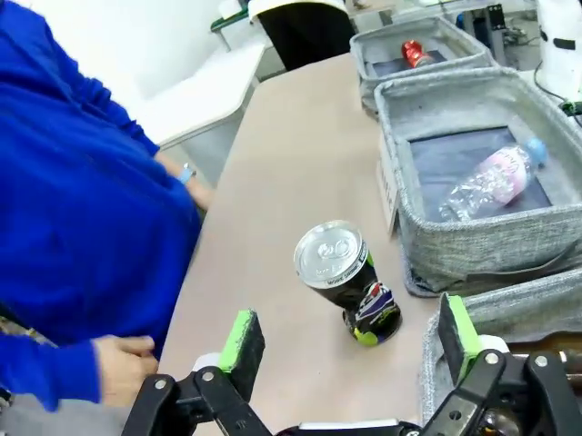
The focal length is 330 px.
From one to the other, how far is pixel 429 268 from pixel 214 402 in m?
0.243

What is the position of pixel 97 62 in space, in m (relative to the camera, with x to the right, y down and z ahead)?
(-0.993, -0.826, 1.344)

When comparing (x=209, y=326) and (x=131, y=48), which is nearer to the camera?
(x=209, y=326)

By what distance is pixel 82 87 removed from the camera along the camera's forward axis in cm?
42.5

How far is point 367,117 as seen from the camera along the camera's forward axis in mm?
560

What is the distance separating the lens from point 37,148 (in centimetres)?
30.9

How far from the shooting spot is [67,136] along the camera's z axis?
1.144ft

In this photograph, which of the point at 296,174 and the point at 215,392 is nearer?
the point at 215,392

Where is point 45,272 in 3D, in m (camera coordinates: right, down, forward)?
(-0.296, 0.059, 0.317)

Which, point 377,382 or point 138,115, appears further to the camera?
point 138,115

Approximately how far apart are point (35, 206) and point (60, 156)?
0.234ft

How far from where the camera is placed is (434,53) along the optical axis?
0.621m

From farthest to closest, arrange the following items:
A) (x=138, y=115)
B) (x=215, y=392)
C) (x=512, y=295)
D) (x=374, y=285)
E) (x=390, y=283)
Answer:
(x=138, y=115), (x=390, y=283), (x=374, y=285), (x=512, y=295), (x=215, y=392)

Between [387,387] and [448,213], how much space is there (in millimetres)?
189

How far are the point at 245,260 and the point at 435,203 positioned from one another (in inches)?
10.20

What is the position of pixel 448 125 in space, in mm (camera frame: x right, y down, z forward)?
(233, -144, 436)

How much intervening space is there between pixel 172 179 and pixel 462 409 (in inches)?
20.74

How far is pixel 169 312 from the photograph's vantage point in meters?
0.451

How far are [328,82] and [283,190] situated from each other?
1.175ft

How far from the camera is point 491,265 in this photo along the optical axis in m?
0.243

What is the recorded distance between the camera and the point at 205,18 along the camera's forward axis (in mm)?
1976

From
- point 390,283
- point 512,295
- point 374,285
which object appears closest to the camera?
point 512,295

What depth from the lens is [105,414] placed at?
145.3 centimetres
